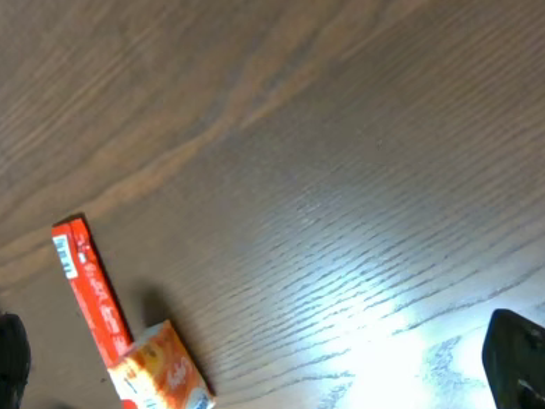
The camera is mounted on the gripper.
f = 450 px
| distance from fingertips to the red packet at (82, 267) | 10.8 inches |
